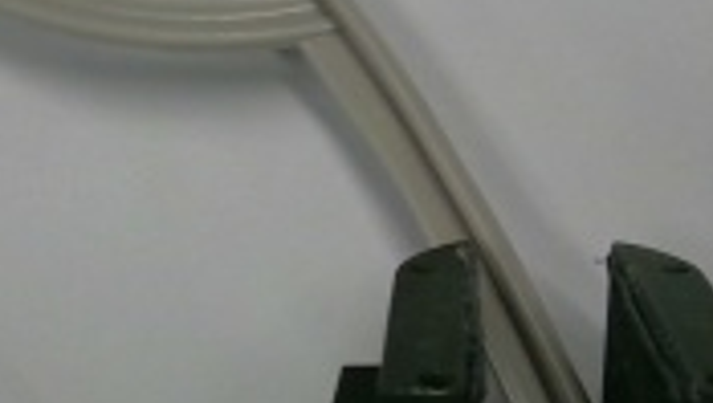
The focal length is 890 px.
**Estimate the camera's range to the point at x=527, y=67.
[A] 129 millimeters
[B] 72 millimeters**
[A] 129 millimeters

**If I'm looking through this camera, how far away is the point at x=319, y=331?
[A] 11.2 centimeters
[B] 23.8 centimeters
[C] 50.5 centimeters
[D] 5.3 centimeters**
[A] 11.2 centimeters

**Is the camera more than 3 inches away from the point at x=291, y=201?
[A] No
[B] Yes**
[B] Yes

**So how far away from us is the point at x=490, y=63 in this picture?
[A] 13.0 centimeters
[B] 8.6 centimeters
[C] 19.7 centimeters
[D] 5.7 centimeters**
[A] 13.0 centimeters

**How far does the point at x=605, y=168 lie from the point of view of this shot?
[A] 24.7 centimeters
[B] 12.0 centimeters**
[B] 12.0 centimeters

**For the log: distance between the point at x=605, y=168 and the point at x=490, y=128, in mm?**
18 millimeters.

